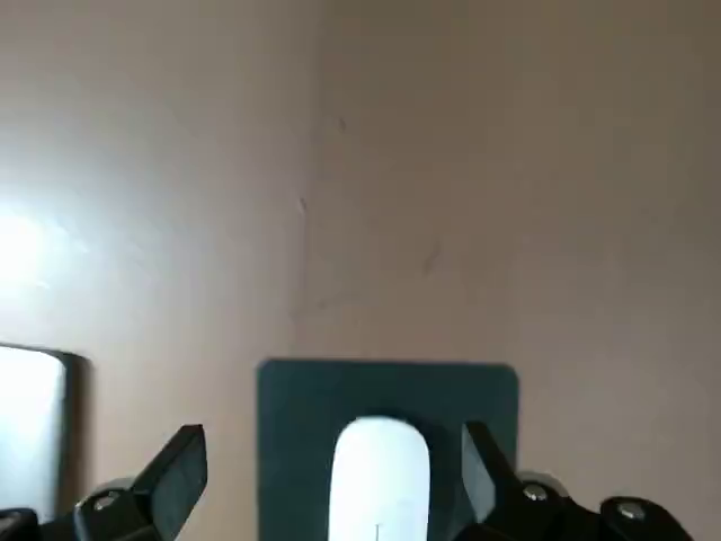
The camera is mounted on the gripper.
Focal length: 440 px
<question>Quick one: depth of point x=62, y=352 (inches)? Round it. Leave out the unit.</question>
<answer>12</answer>
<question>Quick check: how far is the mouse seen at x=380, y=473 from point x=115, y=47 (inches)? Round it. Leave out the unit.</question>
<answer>13</answer>
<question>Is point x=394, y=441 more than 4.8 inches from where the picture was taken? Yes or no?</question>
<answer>yes</answer>
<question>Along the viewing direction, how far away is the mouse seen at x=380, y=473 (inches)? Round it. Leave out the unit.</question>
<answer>10</answer>
